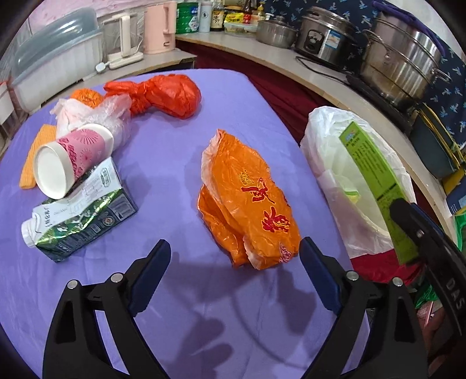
20 cm: is the orange wrapper near (x=246, y=212) wider than that? Answer: No.
Find the distance between the orange wrapper near (x=246, y=212) and the camera. Answer: 13.0 cm.
